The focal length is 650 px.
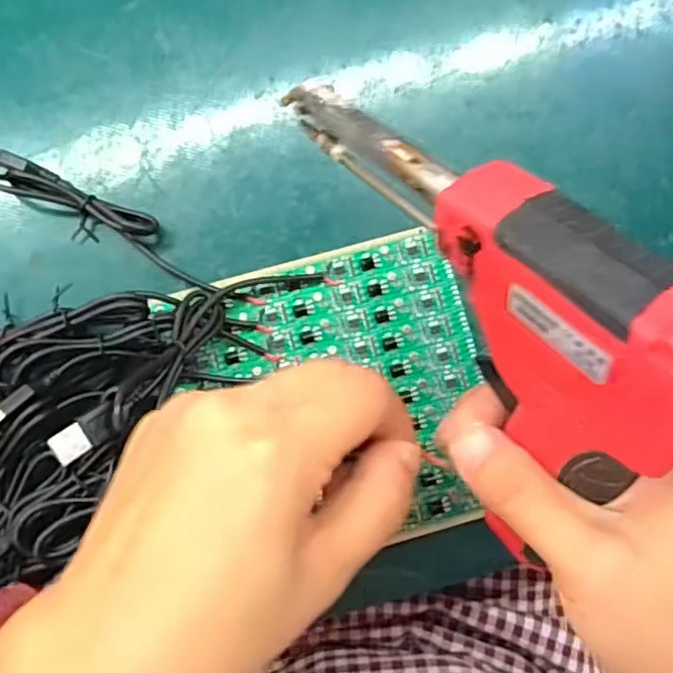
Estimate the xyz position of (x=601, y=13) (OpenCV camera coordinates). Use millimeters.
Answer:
(136, -166, 318)

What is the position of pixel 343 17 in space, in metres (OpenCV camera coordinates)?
(0.003, -0.164, 0.320)

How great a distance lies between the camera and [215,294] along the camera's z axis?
11.77 inches

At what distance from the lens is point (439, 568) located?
1.056 feet

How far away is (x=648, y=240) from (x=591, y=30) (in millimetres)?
110

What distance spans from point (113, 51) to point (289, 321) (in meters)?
0.16

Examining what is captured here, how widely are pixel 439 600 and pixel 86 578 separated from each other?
259 mm

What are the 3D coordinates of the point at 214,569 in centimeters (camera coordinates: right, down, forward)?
(-3.1, 5.8, 16.7)

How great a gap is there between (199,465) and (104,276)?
0.17 meters

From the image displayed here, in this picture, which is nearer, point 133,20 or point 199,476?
point 199,476

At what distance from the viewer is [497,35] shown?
0.32 m

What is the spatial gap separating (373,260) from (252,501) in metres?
0.17

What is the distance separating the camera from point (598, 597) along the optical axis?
187 mm

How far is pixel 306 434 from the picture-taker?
0.18 m

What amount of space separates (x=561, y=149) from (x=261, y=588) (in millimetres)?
254

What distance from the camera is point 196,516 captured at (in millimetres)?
171

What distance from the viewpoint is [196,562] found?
0.552ft

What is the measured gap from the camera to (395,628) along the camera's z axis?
396mm

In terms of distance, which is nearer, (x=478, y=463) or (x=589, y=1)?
(x=478, y=463)

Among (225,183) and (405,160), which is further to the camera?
(225,183)

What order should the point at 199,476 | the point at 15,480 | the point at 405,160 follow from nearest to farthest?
the point at 199,476
the point at 405,160
the point at 15,480

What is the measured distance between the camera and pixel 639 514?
194mm

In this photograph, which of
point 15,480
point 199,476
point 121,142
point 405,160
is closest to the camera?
point 199,476
